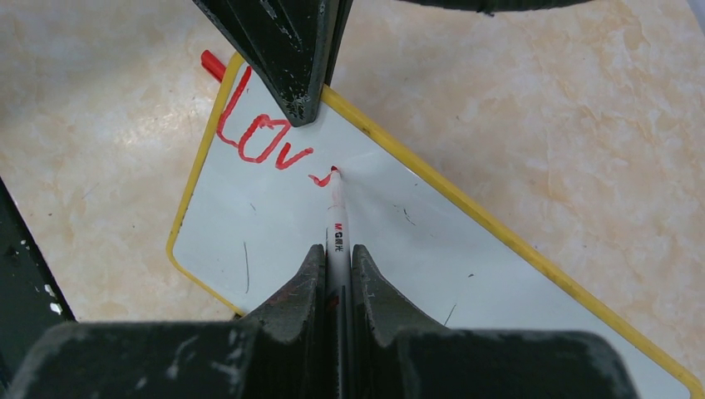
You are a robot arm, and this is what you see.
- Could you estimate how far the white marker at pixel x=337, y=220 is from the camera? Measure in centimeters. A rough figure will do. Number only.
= 15
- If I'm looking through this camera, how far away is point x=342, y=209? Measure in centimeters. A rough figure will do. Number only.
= 16
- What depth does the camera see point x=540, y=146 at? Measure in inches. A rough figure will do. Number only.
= 15
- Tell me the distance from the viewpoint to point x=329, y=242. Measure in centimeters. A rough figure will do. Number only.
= 14
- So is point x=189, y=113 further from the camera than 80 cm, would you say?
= no
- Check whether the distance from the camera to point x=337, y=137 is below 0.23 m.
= yes
